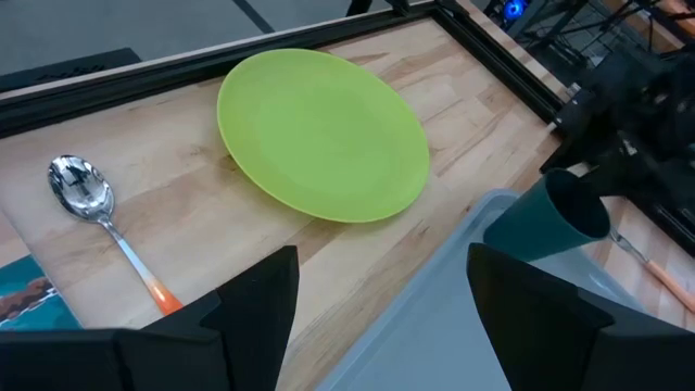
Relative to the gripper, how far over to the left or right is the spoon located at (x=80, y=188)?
211 millimeters left
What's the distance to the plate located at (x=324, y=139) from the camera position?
406 millimeters
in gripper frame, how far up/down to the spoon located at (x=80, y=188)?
25 millimeters down
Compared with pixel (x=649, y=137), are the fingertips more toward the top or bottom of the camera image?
Bottom
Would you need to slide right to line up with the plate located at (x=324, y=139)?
Nope
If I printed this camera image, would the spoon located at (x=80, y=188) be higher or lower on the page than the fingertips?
Higher
